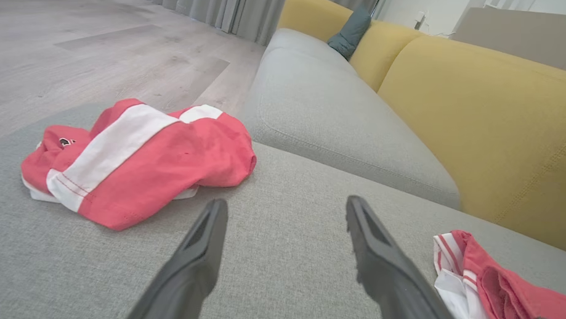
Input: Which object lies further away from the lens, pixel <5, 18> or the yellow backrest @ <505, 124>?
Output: Pixel <5, 18>.
